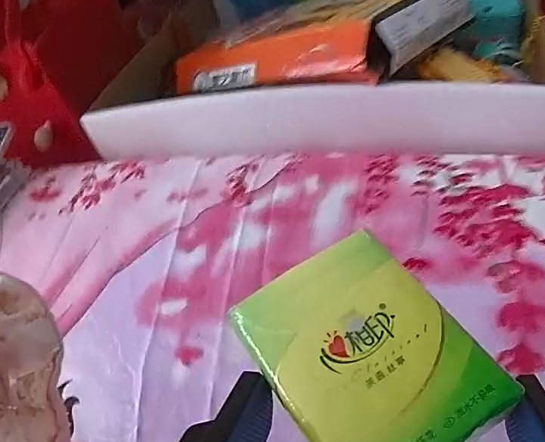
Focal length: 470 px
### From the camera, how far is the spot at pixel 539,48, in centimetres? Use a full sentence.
The camera is separated from the spot at pixel 539,48 by 34.1 centimetres.

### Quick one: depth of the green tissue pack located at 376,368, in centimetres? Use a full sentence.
The camera's distance to the green tissue pack located at 376,368 comes out to 10.2 centimetres.

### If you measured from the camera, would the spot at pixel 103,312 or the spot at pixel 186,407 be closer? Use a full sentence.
Checking the spot at pixel 103,312 against the spot at pixel 186,407, the one with less depth is the spot at pixel 186,407.

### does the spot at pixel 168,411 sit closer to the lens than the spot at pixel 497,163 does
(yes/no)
yes

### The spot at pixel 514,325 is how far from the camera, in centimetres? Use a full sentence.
Relative to the camera, the spot at pixel 514,325 sits at a depth of 20.5 centimetres.

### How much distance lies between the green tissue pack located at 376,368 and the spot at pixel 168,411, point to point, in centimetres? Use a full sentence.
The estimated distance from the spot at pixel 168,411 to the green tissue pack located at 376,368 is 16.3 centimetres.

